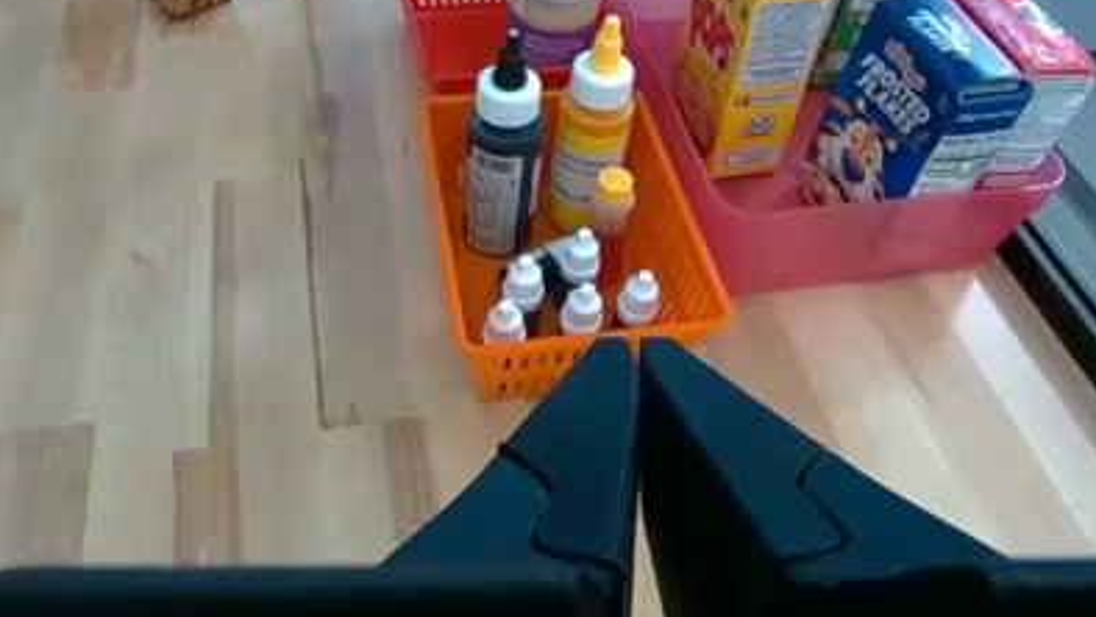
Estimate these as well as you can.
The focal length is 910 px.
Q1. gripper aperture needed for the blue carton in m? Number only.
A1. 0.081

